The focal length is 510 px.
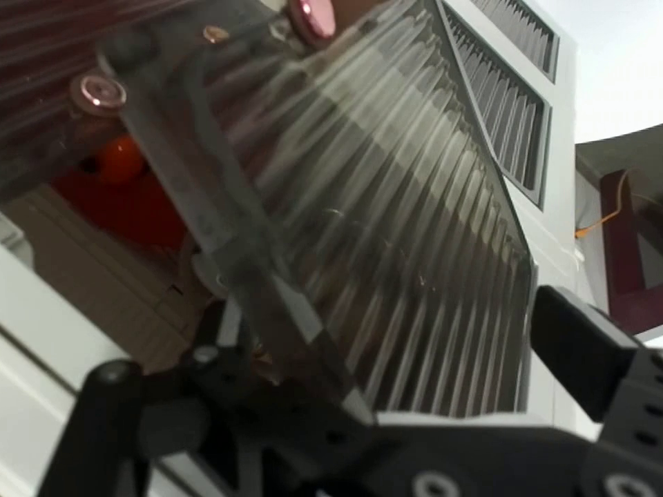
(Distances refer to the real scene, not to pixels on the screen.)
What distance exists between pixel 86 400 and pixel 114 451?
17 mm

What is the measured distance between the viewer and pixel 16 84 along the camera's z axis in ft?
0.512

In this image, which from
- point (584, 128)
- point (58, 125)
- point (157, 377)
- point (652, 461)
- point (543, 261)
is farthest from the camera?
point (584, 128)

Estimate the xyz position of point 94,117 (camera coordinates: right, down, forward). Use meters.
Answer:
(-0.080, -0.044, 0.165)

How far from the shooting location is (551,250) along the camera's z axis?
328mm

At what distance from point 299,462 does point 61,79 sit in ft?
0.498

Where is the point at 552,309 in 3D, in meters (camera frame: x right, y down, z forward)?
(0.065, 0.018, 0.155)

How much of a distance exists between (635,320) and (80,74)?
3.648ft

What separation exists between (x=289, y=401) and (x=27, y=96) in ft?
0.438

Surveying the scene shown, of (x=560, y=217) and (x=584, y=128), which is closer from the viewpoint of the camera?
(x=560, y=217)

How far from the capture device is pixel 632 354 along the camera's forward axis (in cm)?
12.8

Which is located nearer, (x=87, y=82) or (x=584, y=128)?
(x=87, y=82)

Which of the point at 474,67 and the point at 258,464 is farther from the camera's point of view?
the point at 474,67

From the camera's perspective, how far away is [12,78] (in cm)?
15.6

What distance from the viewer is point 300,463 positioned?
84 mm

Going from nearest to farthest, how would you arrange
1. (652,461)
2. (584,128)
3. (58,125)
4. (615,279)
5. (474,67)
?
(652,461)
(58,125)
(474,67)
(584,128)
(615,279)

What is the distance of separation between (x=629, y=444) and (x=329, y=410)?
4.9 centimetres

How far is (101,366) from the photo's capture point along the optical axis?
4.16 inches

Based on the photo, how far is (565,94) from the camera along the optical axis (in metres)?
0.555

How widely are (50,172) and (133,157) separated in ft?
0.761

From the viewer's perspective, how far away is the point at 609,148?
1.460 meters

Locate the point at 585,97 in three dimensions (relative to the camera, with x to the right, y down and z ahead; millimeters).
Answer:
(373, -223, 778)

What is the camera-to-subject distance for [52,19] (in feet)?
0.585
